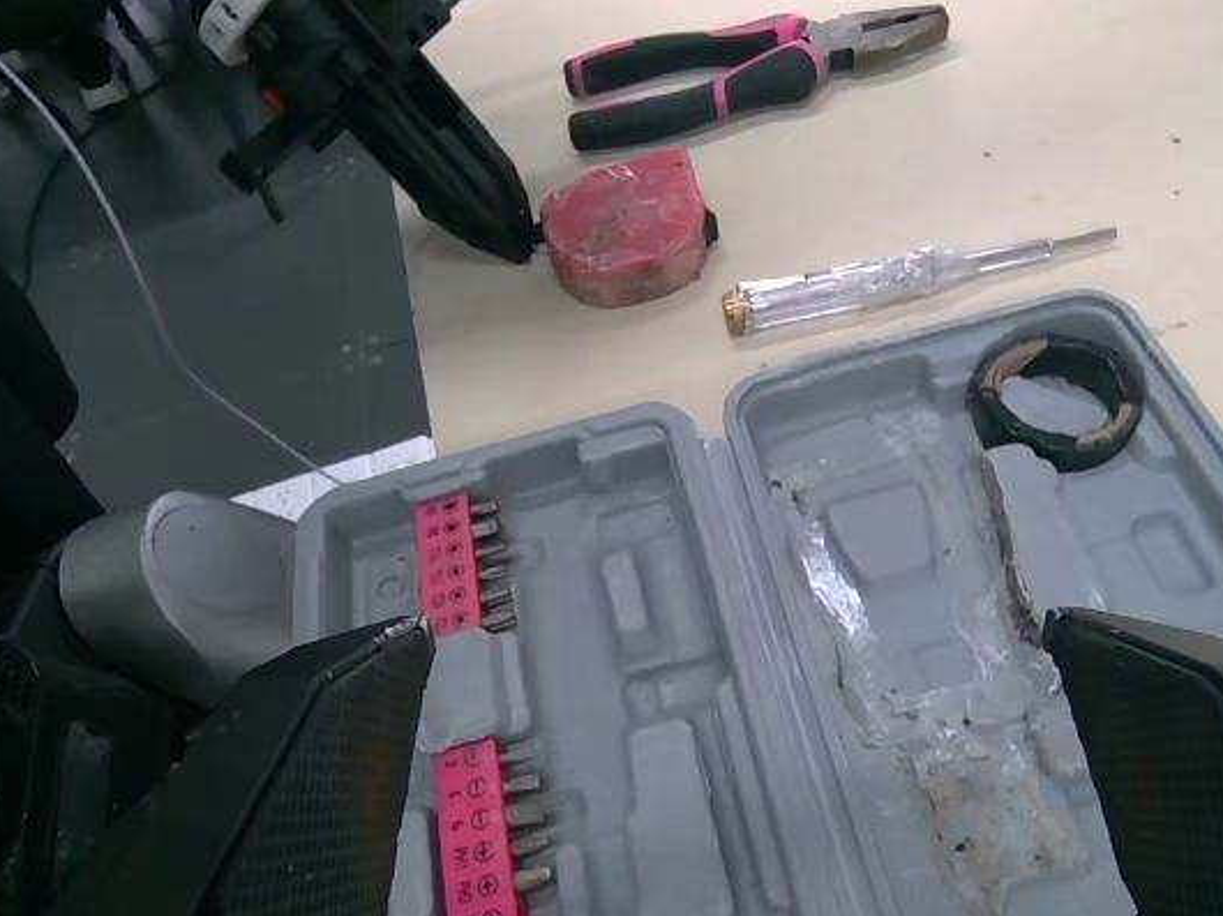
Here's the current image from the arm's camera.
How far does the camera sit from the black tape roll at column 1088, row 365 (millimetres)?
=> In this image, the depth of the black tape roll at column 1088, row 365 is roughly 257 mm.
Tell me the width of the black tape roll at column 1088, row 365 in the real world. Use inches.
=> In reality, the black tape roll at column 1088, row 365 is 1.7 in wide.
